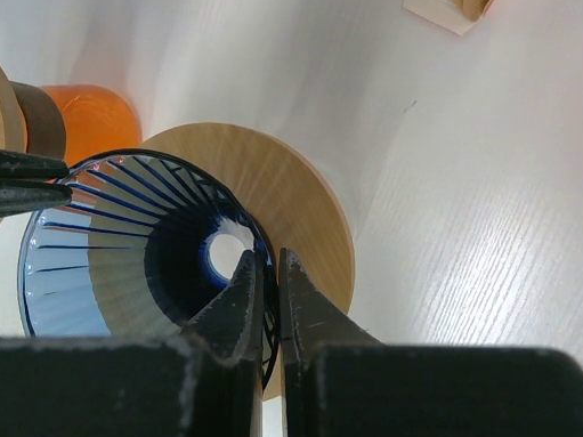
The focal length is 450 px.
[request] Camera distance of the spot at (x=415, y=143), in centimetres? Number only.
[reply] 29.6
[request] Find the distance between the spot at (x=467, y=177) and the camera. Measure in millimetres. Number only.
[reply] 290
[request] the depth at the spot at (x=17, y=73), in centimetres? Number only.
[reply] 37.0
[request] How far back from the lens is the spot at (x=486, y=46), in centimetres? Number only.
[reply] 27.8
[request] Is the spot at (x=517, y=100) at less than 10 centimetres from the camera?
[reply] No
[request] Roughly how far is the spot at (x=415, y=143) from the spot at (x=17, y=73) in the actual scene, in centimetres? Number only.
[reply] 33.4
